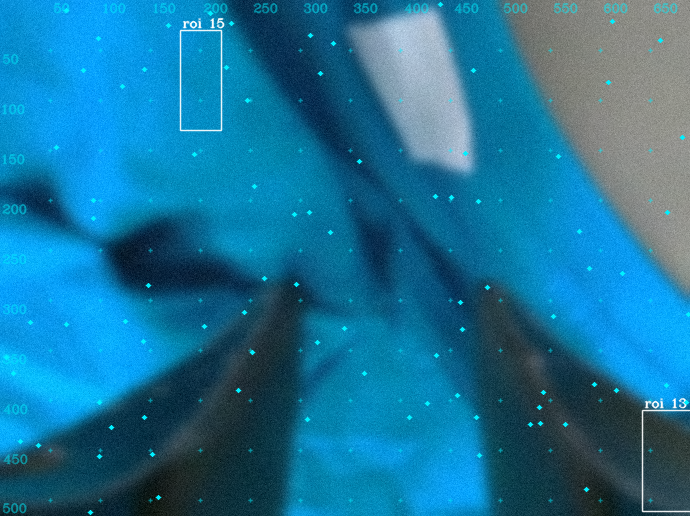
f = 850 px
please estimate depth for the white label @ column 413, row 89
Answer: From the look of it, the white label @ column 413, row 89 is 0.137 meters from the camera.
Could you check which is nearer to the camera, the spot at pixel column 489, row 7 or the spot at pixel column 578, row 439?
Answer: In the depth comparison of the spot at pixel column 489, row 7 and the spot at pixel column 578, row 439, the closer one is the spot at pixel column 578, row 439.
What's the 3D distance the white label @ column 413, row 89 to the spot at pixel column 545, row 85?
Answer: The estimated distance from the spot at pixel column 545, row 85 to the white label @ column 413, row 89 is 0.023 meters.
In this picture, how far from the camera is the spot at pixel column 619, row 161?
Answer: The depth of the spot at pixel column 619, row 161 is 0.144 meters.
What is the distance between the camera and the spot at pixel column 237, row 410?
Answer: The distance between the lens and the spot at pixel column 237, row 410 is 0.092 meters.
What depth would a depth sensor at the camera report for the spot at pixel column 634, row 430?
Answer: In this image, the depth of the spot at pixel column 634, row 430 is roughly 0.083 meters.
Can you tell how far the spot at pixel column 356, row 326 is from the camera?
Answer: The spot at pixel column 356, row 326 is at a depth of 0.157 meters.
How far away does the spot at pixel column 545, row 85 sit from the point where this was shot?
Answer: From the viewpoint of this photo, the spot at pixel column 545, row 85 is 0.139 meters away.
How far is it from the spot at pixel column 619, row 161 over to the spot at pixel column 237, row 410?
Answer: The 3D distance between the spot at pixel column 619, row 161 and the spot at pixel column 237, row 410 comes to 0.085 meters.
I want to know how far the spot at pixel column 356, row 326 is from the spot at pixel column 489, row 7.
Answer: From the spot at pixel column 356, row 326 to the spot at pixel column 489, row 7 it is 0.061 meters.
